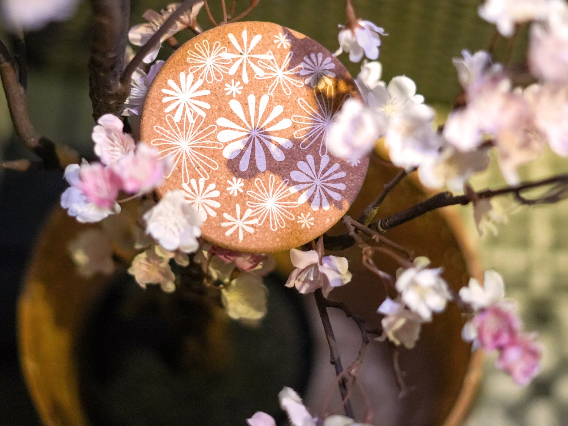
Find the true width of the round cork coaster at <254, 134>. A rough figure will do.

0.11 m

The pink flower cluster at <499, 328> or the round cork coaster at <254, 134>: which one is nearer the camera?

the pink flower cluster

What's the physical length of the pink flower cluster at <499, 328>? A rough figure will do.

Roughly 0.05 m.

